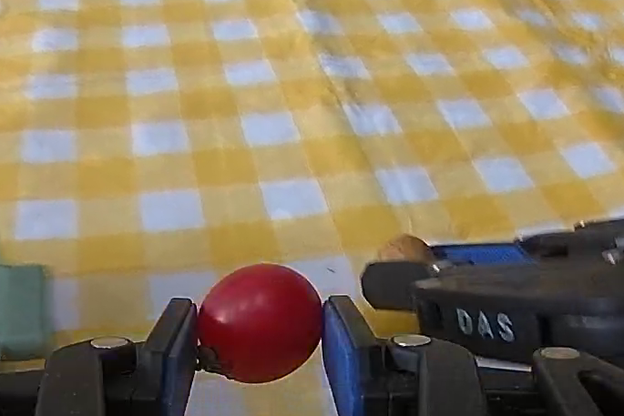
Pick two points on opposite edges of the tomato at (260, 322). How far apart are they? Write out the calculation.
Physical size ≈ 2.7 cm
Opposite edges: (260, 264), (260, 382)
Size in pixels = 382 - 264 = 118 px
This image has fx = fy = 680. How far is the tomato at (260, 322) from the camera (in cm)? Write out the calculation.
Depth = focal length * physical size / size in pixels = 680 * 2.7 / 118 = 15.6 cm
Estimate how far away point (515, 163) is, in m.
0.385
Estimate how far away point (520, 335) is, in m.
0.156
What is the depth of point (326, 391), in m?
0.265
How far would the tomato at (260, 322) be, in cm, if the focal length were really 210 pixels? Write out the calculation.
Depth = focal length * physical size / size in pixels = 210 * 2.7 / 118 = 4.8 cm
